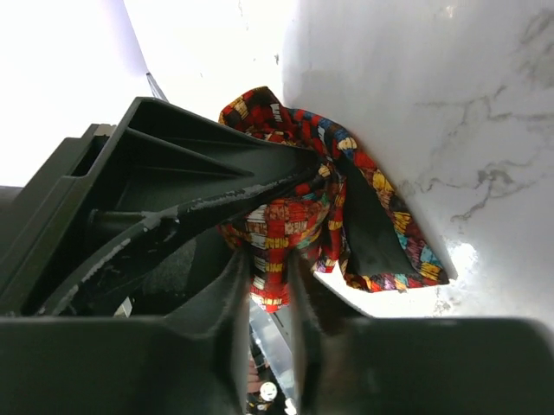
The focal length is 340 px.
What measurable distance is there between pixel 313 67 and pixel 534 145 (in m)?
0.09

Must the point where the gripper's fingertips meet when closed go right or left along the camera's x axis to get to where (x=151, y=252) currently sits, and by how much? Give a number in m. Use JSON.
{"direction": "left", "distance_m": 0.035}

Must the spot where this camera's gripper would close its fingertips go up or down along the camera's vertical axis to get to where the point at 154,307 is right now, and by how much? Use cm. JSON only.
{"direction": "down", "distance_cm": 2.2}

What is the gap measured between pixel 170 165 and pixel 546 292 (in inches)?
4.82

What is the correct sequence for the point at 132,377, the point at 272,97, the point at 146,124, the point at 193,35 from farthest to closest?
1. the point at 193,35
2. the point at 272,97
3. the point at 146,124
4. the point at 132,377

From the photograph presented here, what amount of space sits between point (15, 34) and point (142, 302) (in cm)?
67.2

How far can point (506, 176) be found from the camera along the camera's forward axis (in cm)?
7.9

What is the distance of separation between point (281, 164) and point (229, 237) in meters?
0.04

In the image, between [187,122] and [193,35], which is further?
[193,35]

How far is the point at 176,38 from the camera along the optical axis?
0.33 meters

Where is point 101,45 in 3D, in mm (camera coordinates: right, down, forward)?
(-335, -314, 645)

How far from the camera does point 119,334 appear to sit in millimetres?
33

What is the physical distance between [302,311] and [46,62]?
75.5 cm

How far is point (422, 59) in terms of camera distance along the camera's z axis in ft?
0.28

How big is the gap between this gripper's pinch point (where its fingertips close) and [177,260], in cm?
4.7

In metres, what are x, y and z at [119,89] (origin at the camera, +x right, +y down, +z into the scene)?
(-0.332, -0.254, 0.717)

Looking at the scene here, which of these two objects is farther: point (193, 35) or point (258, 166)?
point (193, 35)

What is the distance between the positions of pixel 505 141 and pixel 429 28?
32mm

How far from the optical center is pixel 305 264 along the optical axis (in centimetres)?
11.8

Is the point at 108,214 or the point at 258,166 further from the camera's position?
the point at 258,166

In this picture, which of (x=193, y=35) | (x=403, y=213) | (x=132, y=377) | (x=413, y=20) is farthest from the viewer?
(x=193, y=35)

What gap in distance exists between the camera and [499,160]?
0.258 feet

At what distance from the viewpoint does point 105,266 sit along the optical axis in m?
0.08

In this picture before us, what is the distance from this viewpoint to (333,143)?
0.439 feet

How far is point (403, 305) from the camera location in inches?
5.75

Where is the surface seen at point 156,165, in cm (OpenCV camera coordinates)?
(-4.6, -1.6, 12.9)

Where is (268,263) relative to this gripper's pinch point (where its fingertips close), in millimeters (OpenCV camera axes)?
(-1, 2, -10)
